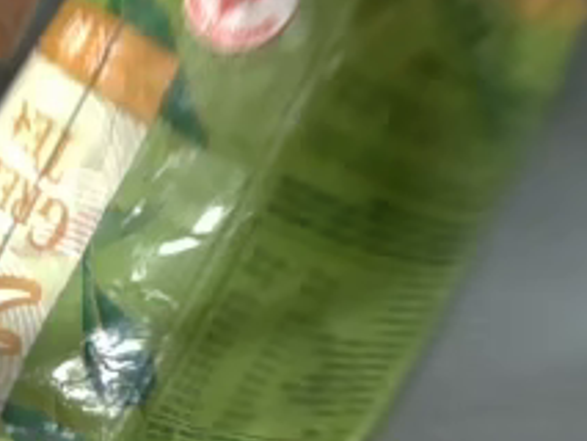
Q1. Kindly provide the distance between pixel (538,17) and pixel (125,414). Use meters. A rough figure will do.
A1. 0.07

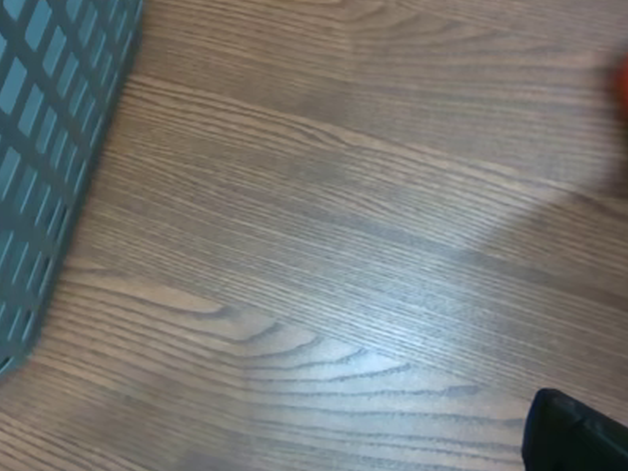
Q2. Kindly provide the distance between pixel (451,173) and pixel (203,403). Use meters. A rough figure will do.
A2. 0.25

